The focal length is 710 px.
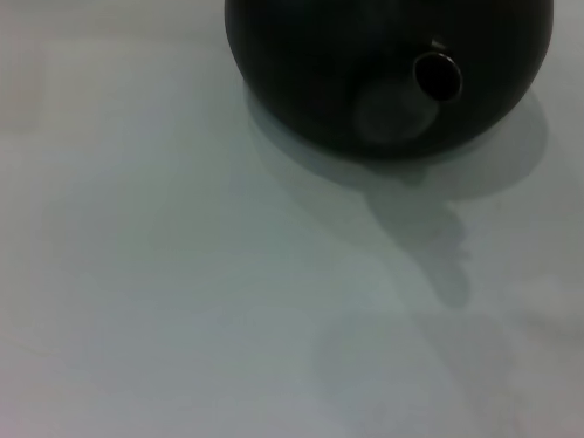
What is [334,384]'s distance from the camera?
0.21 meters

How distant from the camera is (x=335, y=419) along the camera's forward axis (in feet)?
0.68

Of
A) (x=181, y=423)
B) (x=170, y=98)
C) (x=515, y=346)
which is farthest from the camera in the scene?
(x=170, y=98)

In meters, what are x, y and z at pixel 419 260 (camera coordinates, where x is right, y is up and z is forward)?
(0.045, -0.015, 0.251)

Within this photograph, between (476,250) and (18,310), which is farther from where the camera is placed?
(476,250)

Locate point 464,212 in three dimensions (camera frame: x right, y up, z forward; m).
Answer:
(0.065, 0.002, 0.269)

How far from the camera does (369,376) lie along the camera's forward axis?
21.8 cm

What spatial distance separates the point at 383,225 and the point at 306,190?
0.104ft

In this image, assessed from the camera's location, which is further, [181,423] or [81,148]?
[81,148]

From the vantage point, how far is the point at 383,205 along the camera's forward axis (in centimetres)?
26.6

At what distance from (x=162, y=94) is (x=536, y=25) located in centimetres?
14.4

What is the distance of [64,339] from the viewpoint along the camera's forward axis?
213 millimetres

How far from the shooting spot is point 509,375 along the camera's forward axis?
0.23 metres

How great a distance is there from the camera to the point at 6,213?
24.0 centimetres

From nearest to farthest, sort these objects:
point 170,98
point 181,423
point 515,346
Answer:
1. point 181,423
2. point 515,346
3. point 170,98

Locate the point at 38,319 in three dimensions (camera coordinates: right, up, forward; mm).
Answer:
(-78, -31, 216)

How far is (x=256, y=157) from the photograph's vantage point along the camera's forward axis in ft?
0.90

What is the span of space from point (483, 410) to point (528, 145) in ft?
0.42

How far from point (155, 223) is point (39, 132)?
0.06 meters

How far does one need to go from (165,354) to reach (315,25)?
0.382 feet

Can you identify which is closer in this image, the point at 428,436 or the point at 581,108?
the point at 428,436

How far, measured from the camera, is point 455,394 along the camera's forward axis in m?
0.22

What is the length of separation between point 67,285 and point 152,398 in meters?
0.05
